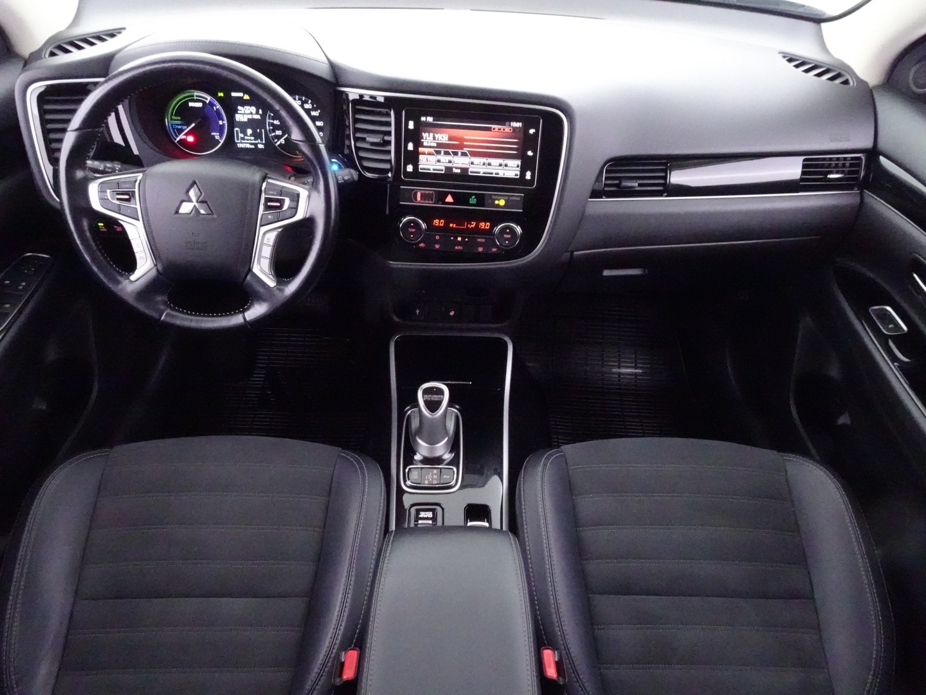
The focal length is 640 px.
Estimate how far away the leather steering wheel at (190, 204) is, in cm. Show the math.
Endpoints: (60, 193), (338, 195)
Actual span ~ 39.8 cm
Apparent span = sqrt((338 - 60)**2 + (195 - 193)**2) = 278 px
Depth = focal length * actual span / apparent span = 640 * 39.8 / 278 = 91.6 cm
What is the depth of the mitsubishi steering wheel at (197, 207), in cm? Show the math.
Endpoints: (60, 190), (337, 190)
Actual span ~ 39.7 cm
Apparent span = 337 - 60 = 277 px
Depth = focal length * actual span / apparent span = 640 * 39.7 / 277 = 91.7 cm
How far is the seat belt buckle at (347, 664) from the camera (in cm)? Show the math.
Endpoints: (351, 648), (338, 685)
Actual span ~ 4.8 cm
Apparent span = sqrt((351 - 338)**2 + (685 - 648)**2) = 39 px
Depth = focal length * actual span / apparent span = 640 * 4.8 / 39 = 78.8 cm
